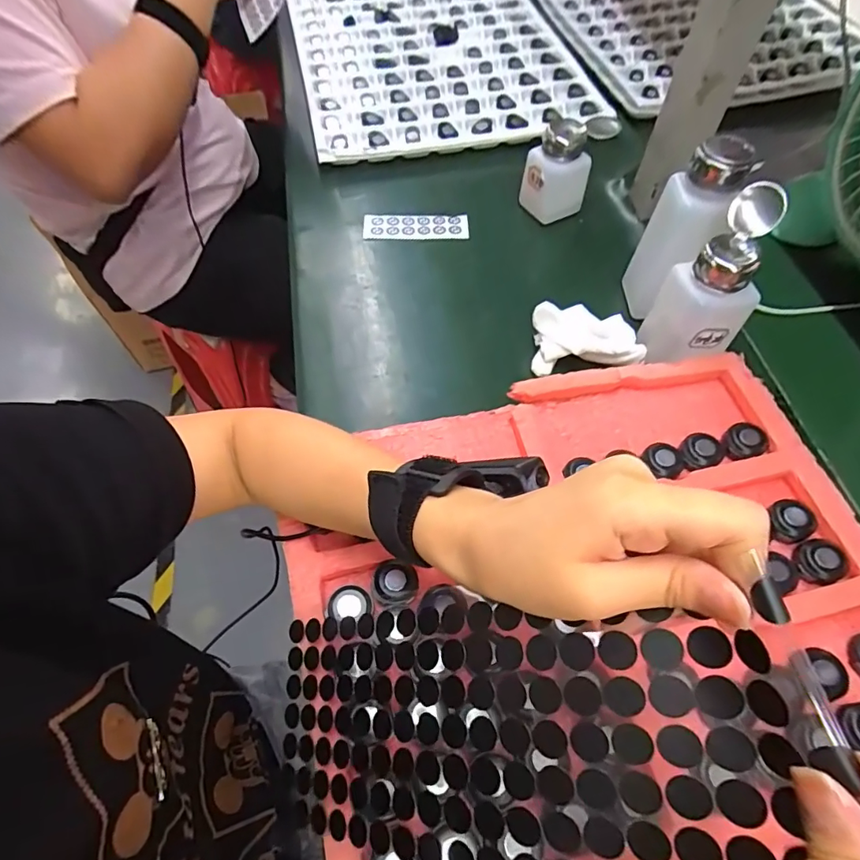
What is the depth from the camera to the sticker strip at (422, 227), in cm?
52.0
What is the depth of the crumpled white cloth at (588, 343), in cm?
42.0
